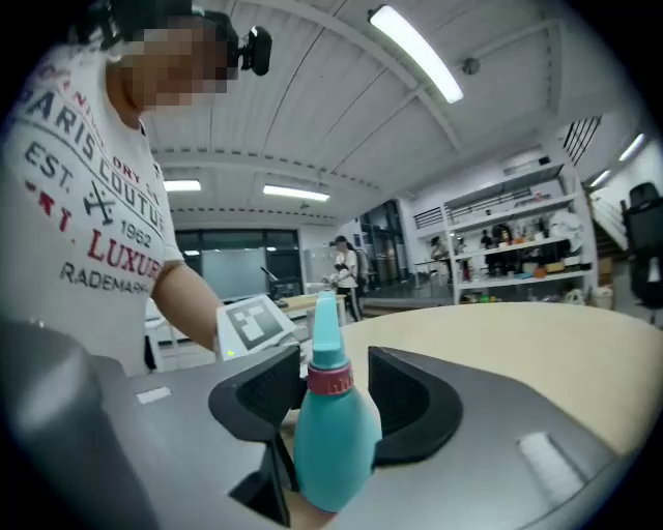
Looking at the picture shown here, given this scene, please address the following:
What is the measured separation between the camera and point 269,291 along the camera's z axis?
390.2 centimetres

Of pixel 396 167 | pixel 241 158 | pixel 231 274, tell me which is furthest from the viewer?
pixel 231 274

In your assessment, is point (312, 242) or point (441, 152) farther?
point (312, 242)

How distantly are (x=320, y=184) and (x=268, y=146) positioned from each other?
4.386 ft

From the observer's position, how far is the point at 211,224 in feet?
10.40

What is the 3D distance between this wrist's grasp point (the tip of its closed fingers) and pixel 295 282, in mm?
4370

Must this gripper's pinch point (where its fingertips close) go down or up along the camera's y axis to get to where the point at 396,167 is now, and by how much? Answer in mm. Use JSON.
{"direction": "up", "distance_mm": 1997}

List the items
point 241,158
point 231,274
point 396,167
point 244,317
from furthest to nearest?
1. point 231,274
2. point 396,167
3. point 241,158
4. point 244,317

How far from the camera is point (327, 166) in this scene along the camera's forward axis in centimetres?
241.3

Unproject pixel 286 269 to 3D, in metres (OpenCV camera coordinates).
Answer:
(-1.265, 0.015, 4.264)

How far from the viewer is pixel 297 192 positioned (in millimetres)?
2462

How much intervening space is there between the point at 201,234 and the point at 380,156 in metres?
4.25

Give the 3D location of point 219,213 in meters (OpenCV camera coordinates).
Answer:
(-2.655, -1.307, 3.116)

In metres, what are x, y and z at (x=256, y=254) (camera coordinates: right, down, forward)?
(-1.976, -0.394, 3.863)

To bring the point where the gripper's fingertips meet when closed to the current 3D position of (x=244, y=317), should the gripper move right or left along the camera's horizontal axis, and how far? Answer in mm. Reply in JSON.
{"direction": "left", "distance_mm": 90}

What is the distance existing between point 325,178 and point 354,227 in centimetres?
289.6

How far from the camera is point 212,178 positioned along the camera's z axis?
203.8cm

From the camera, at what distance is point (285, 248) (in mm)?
4299

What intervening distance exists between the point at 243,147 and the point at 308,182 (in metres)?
1.36

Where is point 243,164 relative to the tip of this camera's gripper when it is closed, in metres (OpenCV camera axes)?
(-1.233, -1.539, 1.692)

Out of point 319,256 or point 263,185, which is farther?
point 319,256

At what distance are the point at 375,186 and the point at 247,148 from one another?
264.0 centimetres

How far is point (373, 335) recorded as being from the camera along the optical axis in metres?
0.50

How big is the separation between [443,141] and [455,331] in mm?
3034

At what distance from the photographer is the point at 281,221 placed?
4.00 metres

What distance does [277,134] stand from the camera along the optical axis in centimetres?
158.8

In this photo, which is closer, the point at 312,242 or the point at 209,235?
the point at 209,235
